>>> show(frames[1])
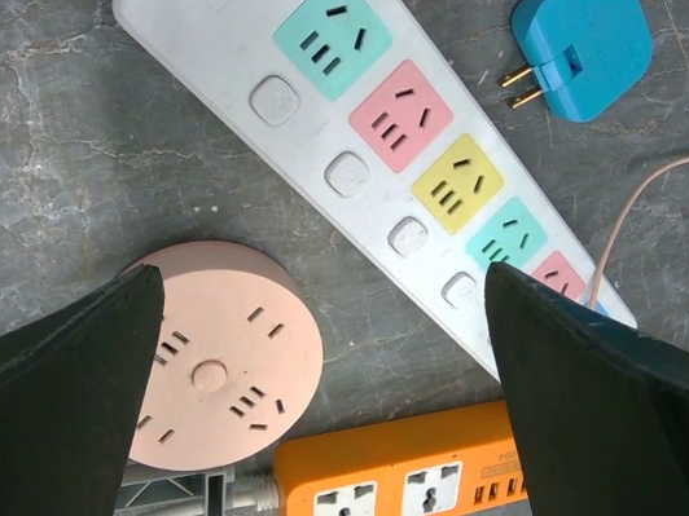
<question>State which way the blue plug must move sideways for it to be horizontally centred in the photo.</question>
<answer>Left.</answer>
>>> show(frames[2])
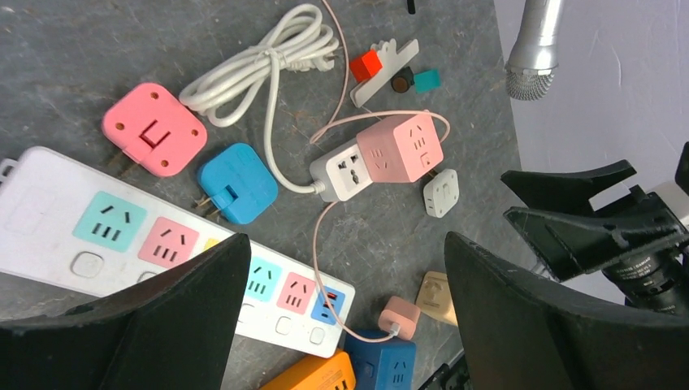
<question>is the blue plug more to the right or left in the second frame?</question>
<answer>Left.</answer>
